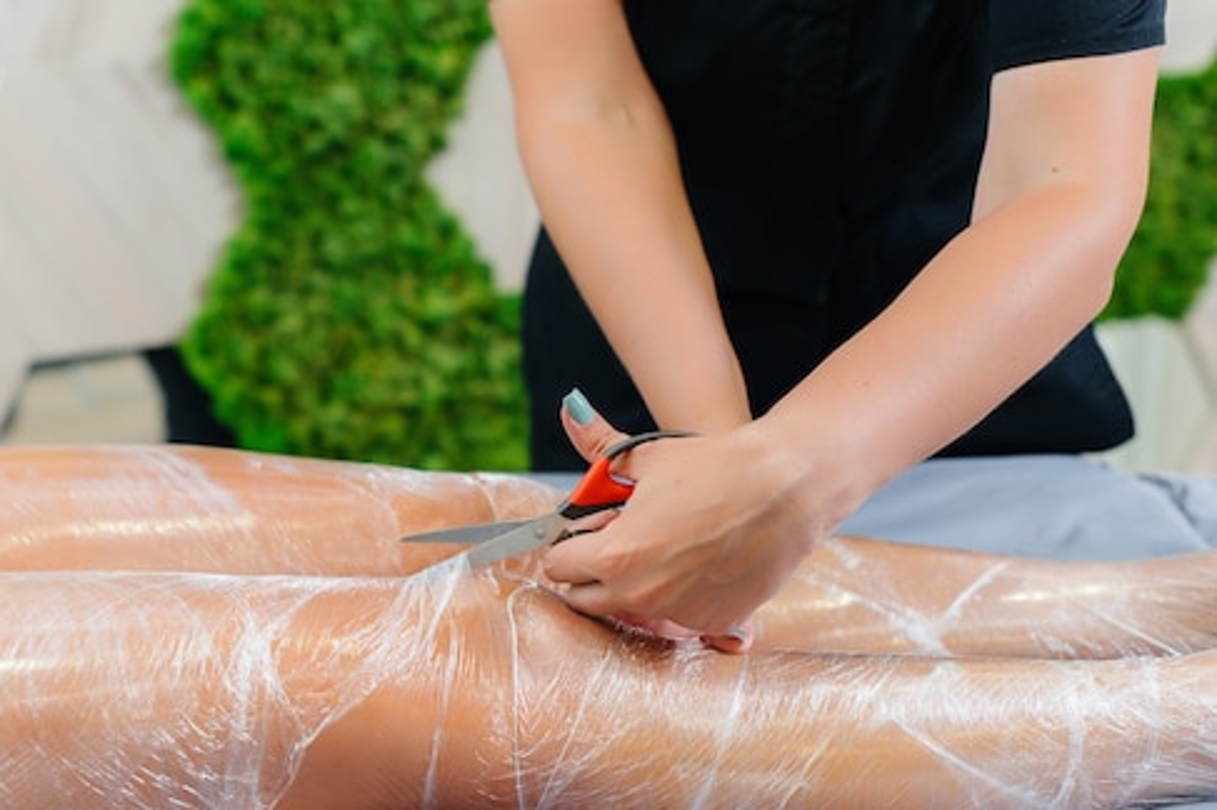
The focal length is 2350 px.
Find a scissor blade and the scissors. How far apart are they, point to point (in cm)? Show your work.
Scissor blade: at (463, 533), depth ≈ 125.8 cm
Scissors: at (556, 521), depth ≈ 119.7 cm
Difference across the image ≈ 4.7 cm
Depth difference = 125.8 - 119.7 = 6.1 cm
Total distance = √(difference across the image² + depth difference²) = √(4.7² + 6.1²) = 7.7 cm
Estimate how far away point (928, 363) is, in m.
1.14
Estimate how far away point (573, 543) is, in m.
1.17
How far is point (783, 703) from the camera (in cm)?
119.2
